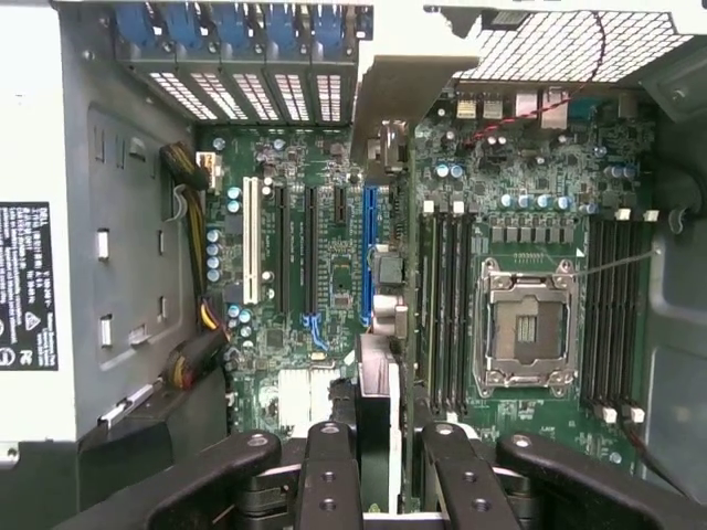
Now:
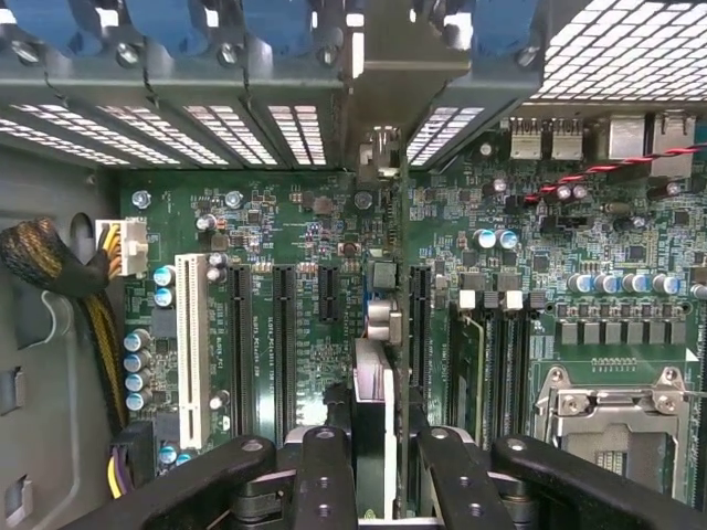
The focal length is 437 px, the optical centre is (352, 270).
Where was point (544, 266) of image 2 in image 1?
[481, 191]
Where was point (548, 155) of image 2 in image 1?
[481, 116]
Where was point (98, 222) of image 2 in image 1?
[198, 154]
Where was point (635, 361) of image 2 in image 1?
[542, 256]
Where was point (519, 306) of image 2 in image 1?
[461, 211]
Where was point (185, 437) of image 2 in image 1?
[246, 297]
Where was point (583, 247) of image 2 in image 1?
[507, 179]
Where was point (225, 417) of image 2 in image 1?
[271, 290]
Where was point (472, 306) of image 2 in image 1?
[431, 211]
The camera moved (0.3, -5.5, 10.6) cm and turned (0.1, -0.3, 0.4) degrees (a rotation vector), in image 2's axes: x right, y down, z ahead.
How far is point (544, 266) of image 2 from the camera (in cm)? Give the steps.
Same point in image 1: (481, 191)
Lens distortion: small
Corrected for the turn = (481, 191) rotated by (-0.1, 0.3, -0.4) degrees = (483, 191)
Shift in y = 191 - 266 = -75 px
Pixels from centre = 191 - 270 = -79 px
Depth = (focal length * move down - pixels from centre * move ahead) / shift = (437 * (-5.5) - (-79) * 10.6) / (-75) = (-2403.5 - (-837.4)) / (-75) = -1566.1 / (-75) = 20.9 cm
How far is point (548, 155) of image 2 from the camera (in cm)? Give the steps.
Same point in image 1: (481, 116)
Lens distortion: small
Corrected for the turn = (481, 116) rotated by (-0.1, 0.3, -0.4) degrees = (482, 116)
Shift in x = 482 - 548 = -66 px
Pixels from centre = 482 - 352 = 130 px
Depth = (focal length * move right - pixels from centre * move ahead) / shift = (437 * 0.3 - 130 * 10.6) / (-66) = (131.1 - 1378) / (-66) = -1246.9 / (-66) = 18.9 cm
